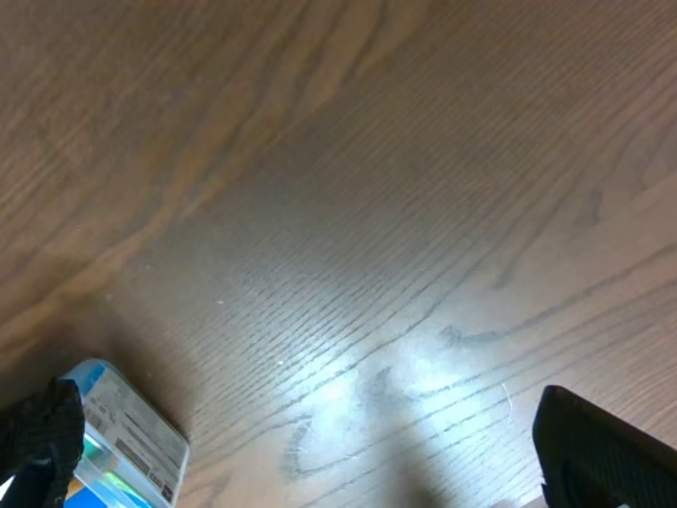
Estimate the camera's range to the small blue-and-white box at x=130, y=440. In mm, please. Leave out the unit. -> 302
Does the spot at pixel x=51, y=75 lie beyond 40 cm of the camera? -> No.
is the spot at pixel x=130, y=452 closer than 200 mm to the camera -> No.
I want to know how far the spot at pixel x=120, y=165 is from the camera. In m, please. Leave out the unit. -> 0.293
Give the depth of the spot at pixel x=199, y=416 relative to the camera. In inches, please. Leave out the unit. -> 13.9
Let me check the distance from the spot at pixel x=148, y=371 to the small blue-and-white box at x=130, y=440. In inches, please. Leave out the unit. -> 2.1
